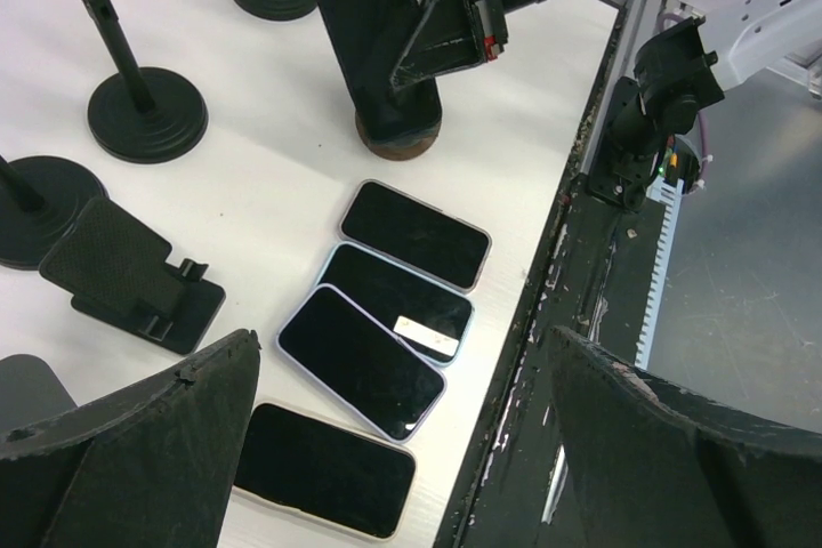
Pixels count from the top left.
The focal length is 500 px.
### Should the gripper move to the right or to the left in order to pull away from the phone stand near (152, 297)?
right

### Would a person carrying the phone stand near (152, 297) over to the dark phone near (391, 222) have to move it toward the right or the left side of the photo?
right

